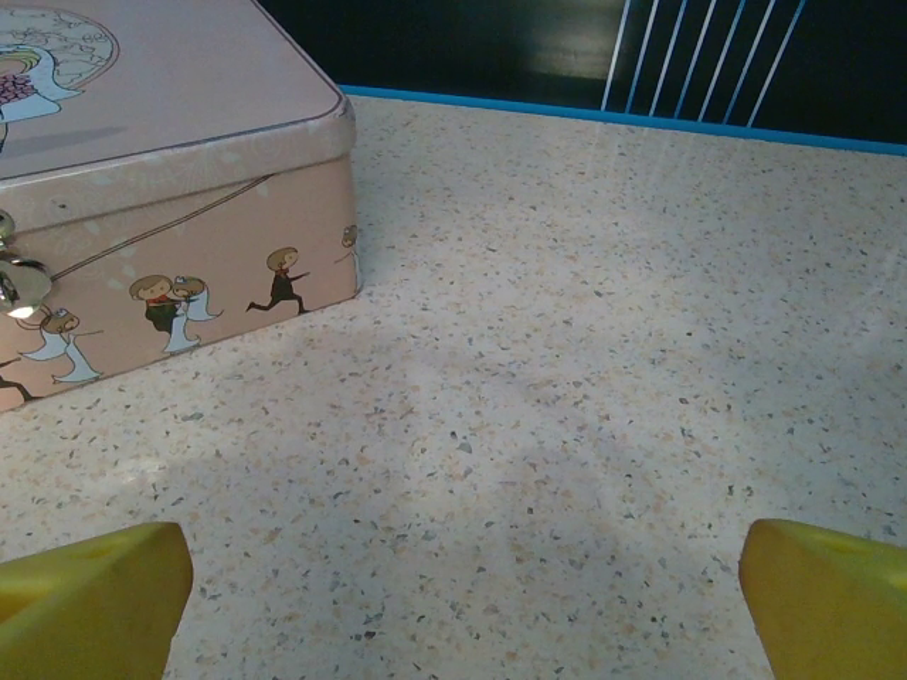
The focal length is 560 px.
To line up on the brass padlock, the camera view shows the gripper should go up.
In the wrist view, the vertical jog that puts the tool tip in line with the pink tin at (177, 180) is 1.6in up.
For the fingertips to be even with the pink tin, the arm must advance 4.4in.
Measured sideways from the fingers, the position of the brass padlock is 5.3in left.
